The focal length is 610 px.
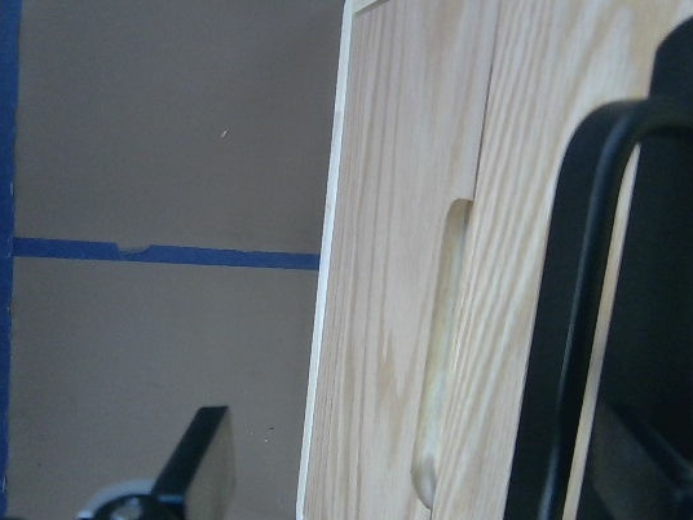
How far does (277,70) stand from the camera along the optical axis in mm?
342

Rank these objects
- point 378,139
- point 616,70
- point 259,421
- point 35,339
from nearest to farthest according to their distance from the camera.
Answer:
point 616,70 < point 378,139 < point 35,339 < point 259,421

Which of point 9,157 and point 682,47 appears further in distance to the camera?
point 9,157

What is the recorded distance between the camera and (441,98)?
239mm

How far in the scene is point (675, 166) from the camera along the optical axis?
0.416ft

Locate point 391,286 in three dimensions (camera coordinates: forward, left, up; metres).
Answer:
(0.274, -0.020, -0.012)

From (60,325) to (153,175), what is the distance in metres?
0.093

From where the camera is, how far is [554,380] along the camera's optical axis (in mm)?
127

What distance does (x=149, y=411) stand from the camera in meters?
0.348

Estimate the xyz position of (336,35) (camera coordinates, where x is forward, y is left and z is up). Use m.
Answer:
(0.351, 0.005, 0.128)

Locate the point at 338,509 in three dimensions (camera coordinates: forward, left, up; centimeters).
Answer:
(32.3, 0.5, -13.4)

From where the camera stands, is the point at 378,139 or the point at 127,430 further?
the point at 127,430

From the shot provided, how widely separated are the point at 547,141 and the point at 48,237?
0.833 ft

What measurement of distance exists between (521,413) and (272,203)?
0.795ft

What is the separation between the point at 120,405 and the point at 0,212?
0.120 meters

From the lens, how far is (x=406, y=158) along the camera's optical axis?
0.266 meters

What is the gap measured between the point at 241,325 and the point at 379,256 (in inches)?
4.47

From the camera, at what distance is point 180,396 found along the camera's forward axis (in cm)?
35.3

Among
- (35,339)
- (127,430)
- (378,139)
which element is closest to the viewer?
(378,139)

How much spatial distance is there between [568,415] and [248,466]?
289mm

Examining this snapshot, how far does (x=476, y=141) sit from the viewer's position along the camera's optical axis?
21.4 cm

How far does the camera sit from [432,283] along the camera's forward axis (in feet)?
0.782

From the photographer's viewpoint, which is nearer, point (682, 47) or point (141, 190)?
point (682, 47)
